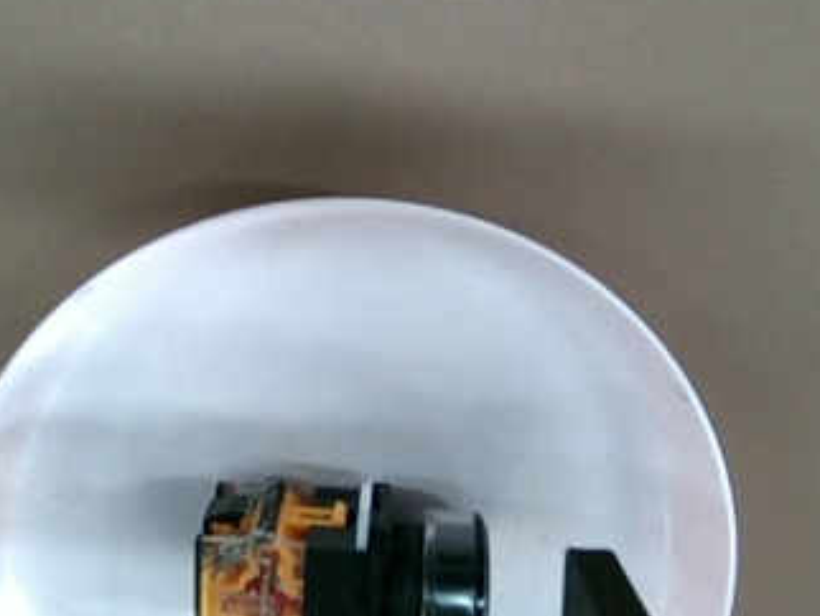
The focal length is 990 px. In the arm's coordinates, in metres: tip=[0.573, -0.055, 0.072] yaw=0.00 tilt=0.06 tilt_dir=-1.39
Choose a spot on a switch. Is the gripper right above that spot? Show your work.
Switch: pixel (329, 576)
Where the gripper would land: (296, 404)
Offset right in the picture ≈ 0.007 m
Offset up in the picture ≈ -0.029 m
Picture right, in the arm's axes = (cos(yaw), sin(yaw)) = (cos(0.00), sin(0.00)) = (1.000, 0.000)
Picture up, in the arm's axes = (-sin(yaw), cos(yaw)) = (0.000, 1.000)
Move = offset right × picture right + offset up × picture up = 0.007 × (1.000, 0.000) + (-0.029) × (0.000, 1.000) = (0.007, -0.029) m
New position = tip + move = (0.573, -0.055) + (0.007, -0.029) = (0.580, -0.084) m
Length of the move = √(0.007² + (-0.029)²) = 0.030 m
Lined up (within 0.02 m)? 0.030 ≥ 0.02, so no
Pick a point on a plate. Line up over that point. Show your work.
Plate: pixel (342, 324)
Where the gripper would land: (296, 404)
Offset right in the picture ≈ 0.011 m
Offset up in the picture ≈ 0.021 m
Picture right, in the arm's axes = (cos(yaw), sin(yaw)) = (cos(0.00), sin(0.00)) = (1.000, 0.000)
Picture up, in the arm's axes = (-sin(yaw), cos(yaw)) = (0.000, 1.000)
Move = offset right × picture right + offset up × picture up = 0.011 × (1.000, 0.000) + 0.021 × (0.000, 1.000) = (0.011, 0.021) m
New position = tip + move = (0.573, -0.055) + (0.011, 0.021) = (0.584, -0.034) m
Length of the move = √(0.011² + 0.021²) = 0.024 m
Lined up before the move (within 0.02 m)? 0.024 ≥ 0.02, so no
